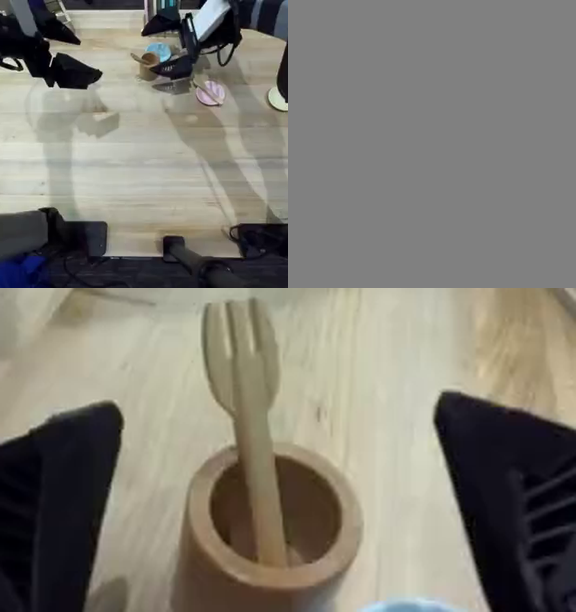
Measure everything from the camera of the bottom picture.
<question>I'd like to know how much farther the spot at pixel (x=402, y=450) is than the fork seen at (x=246, y=424) from where the camera is.</question>
<answer>10.6 centimeters</answer>
<question>Estimate the extra distance from the camera to the spot at pixel (x=303, y=342) compared with the spot at pixel (x=186, y=531).</question>
<answer>14.7 centimeters</answer>
<question>Which is nearer to the camera, would you say: the spot at pixel (x=84, y=305) or the container seen at (x=208, y=589)?</question>
<answer>The container seen at (x=208, y=589)</answer>
<question>If you measured from the camera, would the spot at pixel (x=305, y=577) or the spot at pixel (x=476, y=393) be closer?</question>
<answer>The spot at pixel (x=305, y=577)</answer>
